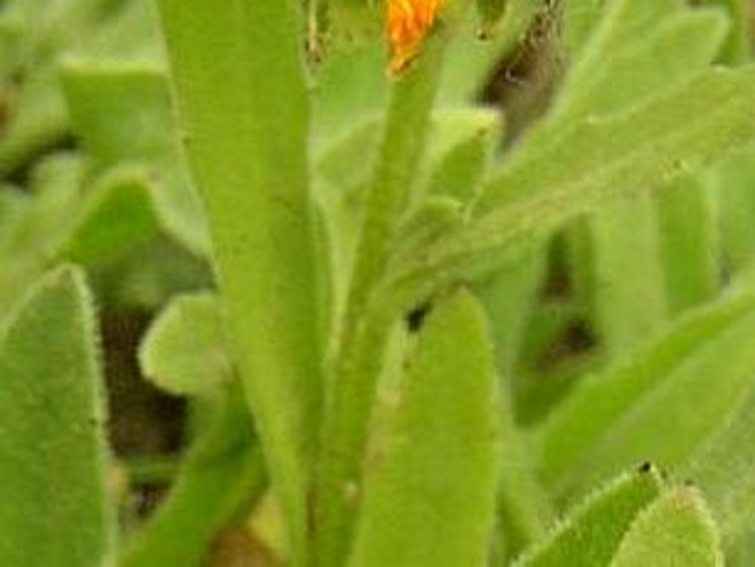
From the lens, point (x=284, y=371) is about 10.0 in away.
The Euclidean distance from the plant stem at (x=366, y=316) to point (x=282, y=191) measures 0.4 in.
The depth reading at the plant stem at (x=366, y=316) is 9.7 in.
